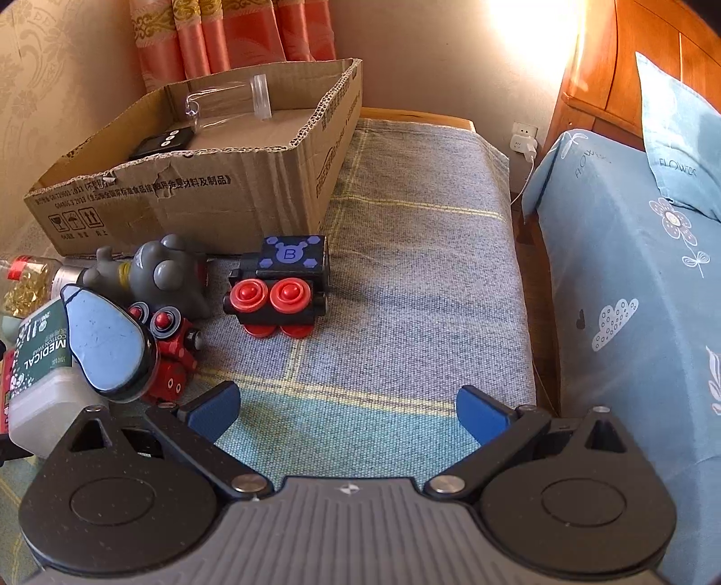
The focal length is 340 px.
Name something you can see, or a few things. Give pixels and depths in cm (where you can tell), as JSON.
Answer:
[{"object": "train", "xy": [283, 279], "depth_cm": 16.0}, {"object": "blue sheet", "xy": [631, 269], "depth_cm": 40.5}, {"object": "cable", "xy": [532, 169]}]

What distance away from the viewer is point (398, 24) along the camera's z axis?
68.6 centimetres

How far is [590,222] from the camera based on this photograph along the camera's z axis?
0.54 metres

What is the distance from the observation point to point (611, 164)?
53.0cm

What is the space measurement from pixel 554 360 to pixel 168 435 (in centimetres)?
75.7

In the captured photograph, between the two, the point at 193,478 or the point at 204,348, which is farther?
the point at 204,348

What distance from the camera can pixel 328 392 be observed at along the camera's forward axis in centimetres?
15.5

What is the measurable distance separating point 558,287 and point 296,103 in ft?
2.18

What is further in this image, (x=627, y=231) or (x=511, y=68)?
(x=511, y=68)

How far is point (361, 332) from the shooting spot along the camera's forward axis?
0.573 ft

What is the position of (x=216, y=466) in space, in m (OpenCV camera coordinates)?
(-0.028, 0.033, 0.061)

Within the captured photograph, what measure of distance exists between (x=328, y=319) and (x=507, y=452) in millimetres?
127

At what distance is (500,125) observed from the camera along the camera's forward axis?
34.79 inches

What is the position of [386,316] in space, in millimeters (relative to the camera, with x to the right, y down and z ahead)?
(19, 4, 181)

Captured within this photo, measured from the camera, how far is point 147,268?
6.11 inches

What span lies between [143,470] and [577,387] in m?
0.67

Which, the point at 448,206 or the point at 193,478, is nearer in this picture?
the point at 193,478

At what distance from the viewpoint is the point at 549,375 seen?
657 mm
